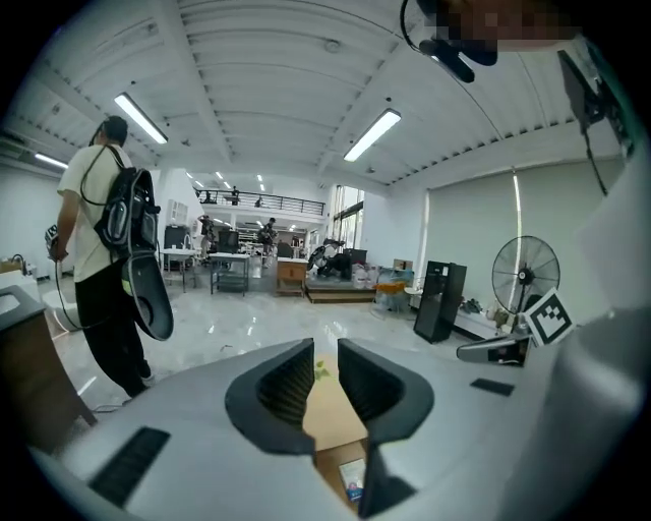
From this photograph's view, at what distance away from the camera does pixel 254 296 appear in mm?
2858

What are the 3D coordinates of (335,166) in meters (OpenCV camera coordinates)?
(0.229, -2.163, 3.143)

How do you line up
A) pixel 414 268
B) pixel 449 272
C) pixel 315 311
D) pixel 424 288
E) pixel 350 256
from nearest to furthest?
pixel 449 272, pixel 424 288, pixel 315 311, pixel 414 268, pixel 350 256

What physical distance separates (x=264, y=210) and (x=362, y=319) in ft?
18.01

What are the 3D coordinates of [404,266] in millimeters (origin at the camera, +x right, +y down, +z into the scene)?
(1739, 96, 3148)

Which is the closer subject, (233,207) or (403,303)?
(403,303)

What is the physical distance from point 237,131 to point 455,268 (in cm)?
384.1

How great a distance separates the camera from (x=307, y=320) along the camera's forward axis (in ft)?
7.22

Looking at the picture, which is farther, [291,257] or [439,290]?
[291,257]

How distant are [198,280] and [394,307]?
4.28 meters

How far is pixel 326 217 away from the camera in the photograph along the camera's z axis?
6.31m

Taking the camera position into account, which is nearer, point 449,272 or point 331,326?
point 449,272

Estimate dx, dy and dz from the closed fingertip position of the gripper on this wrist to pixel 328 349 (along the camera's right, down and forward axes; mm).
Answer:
(25, 914, 1442)

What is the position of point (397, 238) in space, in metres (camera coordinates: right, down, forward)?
(1.779, -0.571, 3.557)

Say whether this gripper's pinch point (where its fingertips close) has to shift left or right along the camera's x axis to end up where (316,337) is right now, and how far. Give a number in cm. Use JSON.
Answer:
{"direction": "left", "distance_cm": 10.9}

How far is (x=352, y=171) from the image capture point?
3293mm

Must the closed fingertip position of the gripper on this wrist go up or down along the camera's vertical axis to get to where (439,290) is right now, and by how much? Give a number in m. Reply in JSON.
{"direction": "down", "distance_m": 0.318}

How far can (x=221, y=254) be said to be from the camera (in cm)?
266.2

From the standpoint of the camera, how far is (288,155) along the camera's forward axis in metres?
2.75

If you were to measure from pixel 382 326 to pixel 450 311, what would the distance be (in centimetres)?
99.2

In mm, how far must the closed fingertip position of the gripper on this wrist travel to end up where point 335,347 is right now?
1755

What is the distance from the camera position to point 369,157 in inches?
102.18

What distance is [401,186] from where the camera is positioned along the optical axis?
10.915 ft

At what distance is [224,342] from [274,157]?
3444 mm

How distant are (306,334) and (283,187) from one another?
573.1cm

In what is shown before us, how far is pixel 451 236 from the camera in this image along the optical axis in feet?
7.91

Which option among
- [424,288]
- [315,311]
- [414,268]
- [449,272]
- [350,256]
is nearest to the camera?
[449,272]
